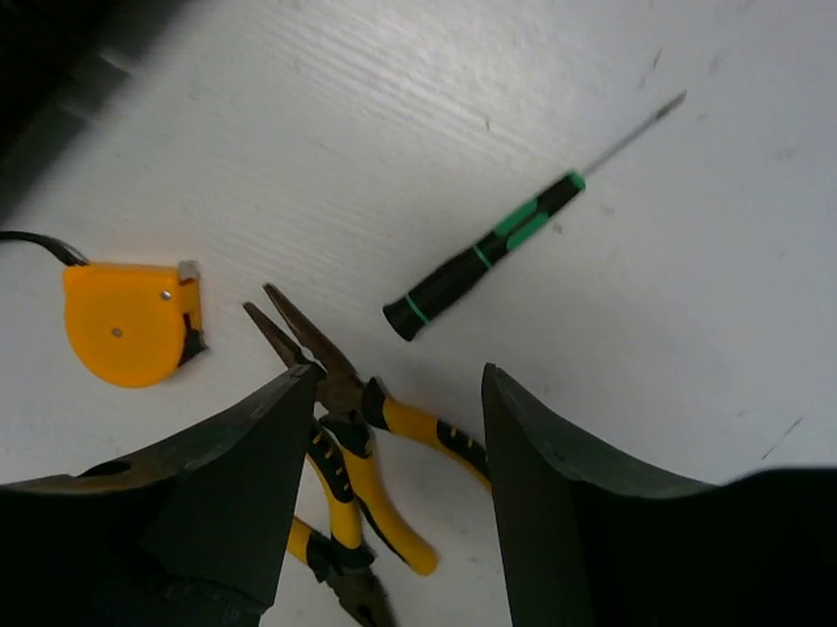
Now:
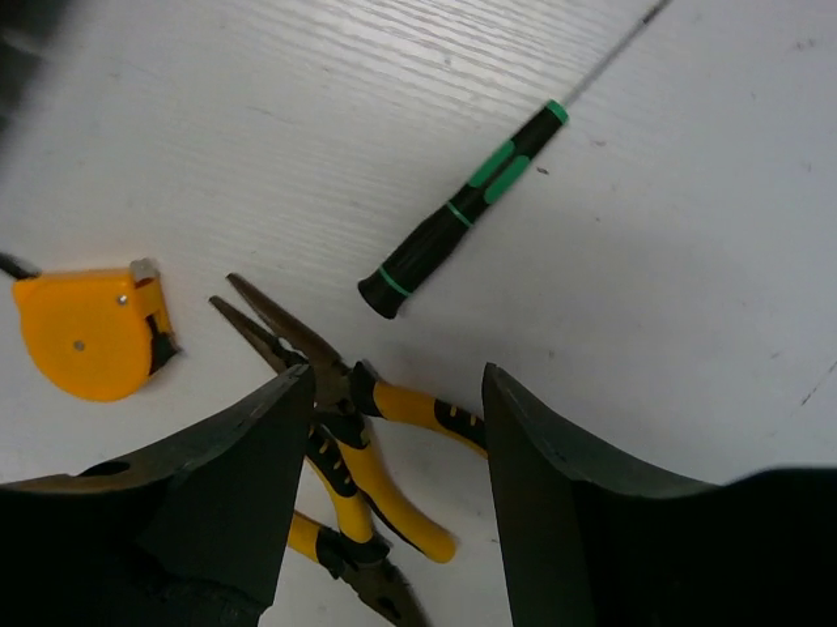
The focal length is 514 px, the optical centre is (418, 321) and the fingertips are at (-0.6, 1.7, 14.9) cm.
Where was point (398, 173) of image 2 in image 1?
[432, 214]
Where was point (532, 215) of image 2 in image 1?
[545, 265]
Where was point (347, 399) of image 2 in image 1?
[357, 410]
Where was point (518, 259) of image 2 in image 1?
[528, 302]
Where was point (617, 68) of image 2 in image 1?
[630, 151]
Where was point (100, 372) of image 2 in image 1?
[132, 360]
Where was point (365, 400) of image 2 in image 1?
[374, 413]
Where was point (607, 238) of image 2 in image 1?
[606, 293]
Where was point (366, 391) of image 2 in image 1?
[376, 405]
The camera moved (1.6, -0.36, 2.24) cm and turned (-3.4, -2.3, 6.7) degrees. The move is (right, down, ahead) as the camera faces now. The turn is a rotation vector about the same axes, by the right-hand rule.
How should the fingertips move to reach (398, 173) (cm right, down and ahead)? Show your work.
In image 1: (432, 214)
Lens distortion: small
Corrected for the turn = (432, 214) rotated by (3.4, 2.3, -6.7) degrees = (438, 179)
Disparity in x = 438 - 398 = 40 px
Pixels from centre = 438 - 418 = 20 px
Depth = (focal length * move right - pixels from centre * move ahead) / disparity = (514 * 1.6 - 20 * 2.24) / 40 = (822.4 - 44.8) / 40 = 777.6 / 40 = 19.4 cm
Right of the camera = (x - centre x) * depth / focal length = (398 - 418) * 19.4 / 514 = -0.8 cm
Down from the camera = (y - centre y) * depth / focal length = (173 - 321) * 19.4 / 514 = -5.6 cm
Offset = (right, down, depth) - fingertips = (-0.8, -5.6, 19.4) - (-0.6, 1.7, 14.9) = (-0.2, -7.3, 4.5) cm
Would the fingertips close on that exact spot? no
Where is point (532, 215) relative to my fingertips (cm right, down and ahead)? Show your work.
In image 1: (545, 265)
Lens distortion: small
Corrected for the turn = (545, 265) rotated by (3.4, 2.3, -6.7) degrees = (559, 217)
Disparity in x = 559 - 532 = 27 px
Pixels from centre = 559 - 418 = 141 px
Depth = (focal length * move right - pixels from centre * move ahead) / disparity = (514 * 1.6 - 141 * 2.24) / 27 = (822.4 - 315.84) / 27 = 506.56 / 27 = 18.8 cm
Right of the camera = (x - centre x) * depth / focal length = (532 - 418) * 18.8 / 514 = 4.2 cm
Down from the camera = (y - centre y) * depth / focal length = (215 - 321) * 18.8 / 514 = -3.9 cm
Offset = (right, down, depth) - fingertips = (4.2, -3.9, 18.8) - (-0.6, 1.7, 14.9) = (4.8, -5.6, 3.9) cm
Would the fingertips close on that exact spot? no
